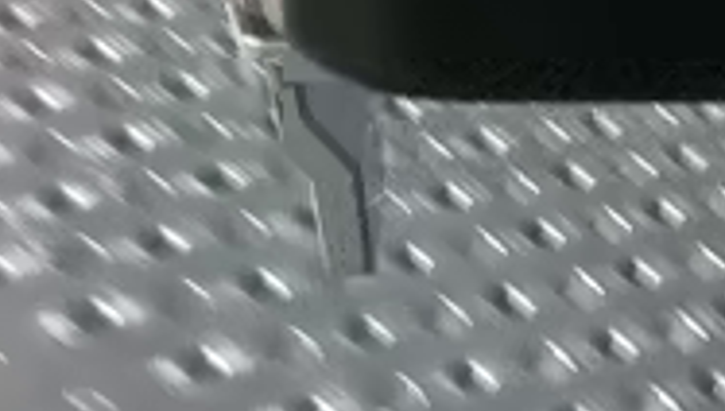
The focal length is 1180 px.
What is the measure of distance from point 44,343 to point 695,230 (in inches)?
4.93

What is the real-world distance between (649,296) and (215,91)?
0.325ft

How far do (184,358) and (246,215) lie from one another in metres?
0.036

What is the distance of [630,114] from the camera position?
26.0 cm

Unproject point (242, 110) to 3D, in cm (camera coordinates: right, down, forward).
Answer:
(-2.5, -2.0, 24.7)

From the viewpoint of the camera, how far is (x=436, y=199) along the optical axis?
0.234 meters

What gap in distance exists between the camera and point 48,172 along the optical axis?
0.227m

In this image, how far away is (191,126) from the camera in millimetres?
241

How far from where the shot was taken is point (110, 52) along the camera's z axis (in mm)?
255

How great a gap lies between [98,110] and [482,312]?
8.8 centimetres

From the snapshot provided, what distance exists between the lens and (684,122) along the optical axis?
0.261 meters

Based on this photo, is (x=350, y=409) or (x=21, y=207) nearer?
(x=350, y=409)

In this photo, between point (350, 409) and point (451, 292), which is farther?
point (451, 292)

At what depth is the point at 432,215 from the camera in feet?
0.753

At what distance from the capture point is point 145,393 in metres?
0.193

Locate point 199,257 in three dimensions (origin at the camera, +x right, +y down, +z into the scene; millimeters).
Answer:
(-29, 9, 215)

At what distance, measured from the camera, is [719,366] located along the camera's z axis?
8.21 inches

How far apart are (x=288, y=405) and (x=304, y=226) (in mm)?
41

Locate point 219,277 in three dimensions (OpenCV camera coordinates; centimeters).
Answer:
(-2.5, 1.3, 21.2)
